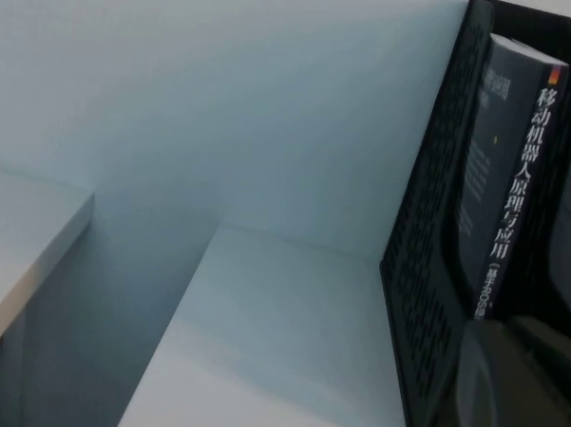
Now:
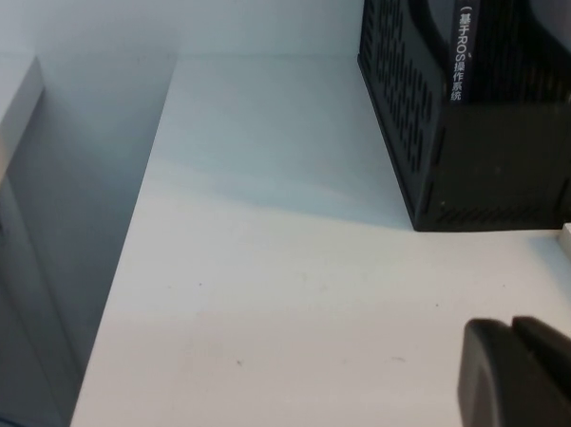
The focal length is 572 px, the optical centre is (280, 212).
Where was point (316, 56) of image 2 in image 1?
[343, 253]
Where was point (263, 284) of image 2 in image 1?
out of view
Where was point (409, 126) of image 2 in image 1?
[422, 349]
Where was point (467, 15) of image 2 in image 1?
[494, 271]
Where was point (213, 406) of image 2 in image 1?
out of view
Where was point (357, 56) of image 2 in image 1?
[380, 261]
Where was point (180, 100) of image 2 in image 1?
[213, 264]
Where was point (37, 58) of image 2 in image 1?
[93, 194]
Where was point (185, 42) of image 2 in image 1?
[229, 212]
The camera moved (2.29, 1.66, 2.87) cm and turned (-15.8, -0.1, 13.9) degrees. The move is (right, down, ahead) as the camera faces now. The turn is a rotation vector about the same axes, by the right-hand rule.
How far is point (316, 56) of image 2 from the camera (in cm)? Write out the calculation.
Same point in image 1: (343, 253)
Lens distortion: small
Without the rotation = (343, 253) rotated by (15.8, 0.1, -13.9) degrees = (334, 78)
Parallax in y = 78 - 56 = 22 px
Pixels from centre = 78 - 212 = -134 px
Depth = (focal length · move down - pixels from centre · move ahead) / parallax = (572 · 1.66 - (-134) · 2.87) / 22 = (949.52 - (-384.58)) / 22 = 1334.1 / 22 = 60.6 cm
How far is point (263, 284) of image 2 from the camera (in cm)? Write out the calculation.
Same point in image 1: out of view, so can't triangulate
Estimated depth ≈ 35.2 cm
